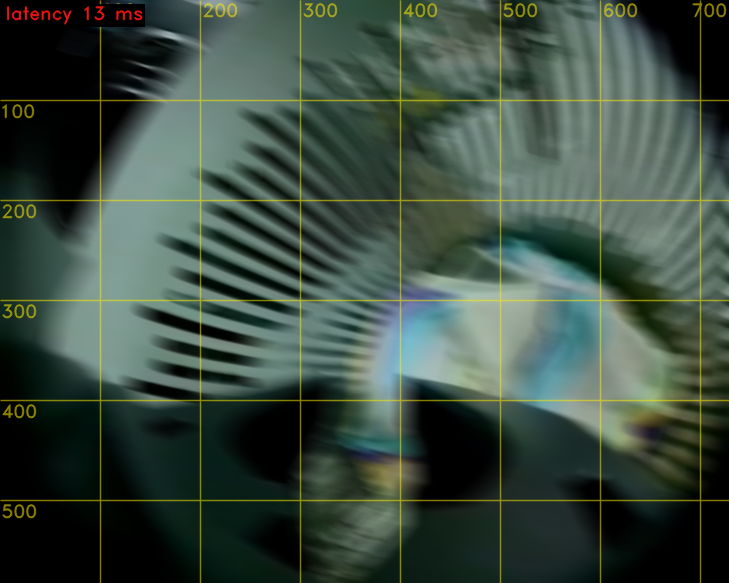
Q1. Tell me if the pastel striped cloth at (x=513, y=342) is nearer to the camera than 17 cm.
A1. Yes

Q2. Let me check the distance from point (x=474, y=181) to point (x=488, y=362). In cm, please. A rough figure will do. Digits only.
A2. 15

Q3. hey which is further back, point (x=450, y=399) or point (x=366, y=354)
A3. point (x=366, y=354)

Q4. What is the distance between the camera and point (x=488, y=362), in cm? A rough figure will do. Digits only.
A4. 11

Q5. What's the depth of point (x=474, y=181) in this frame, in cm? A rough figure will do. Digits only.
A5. 11

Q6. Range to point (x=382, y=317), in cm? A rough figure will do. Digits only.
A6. 17

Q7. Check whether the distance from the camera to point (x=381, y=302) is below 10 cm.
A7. No

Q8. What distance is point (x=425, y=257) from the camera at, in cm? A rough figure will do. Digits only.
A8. 18

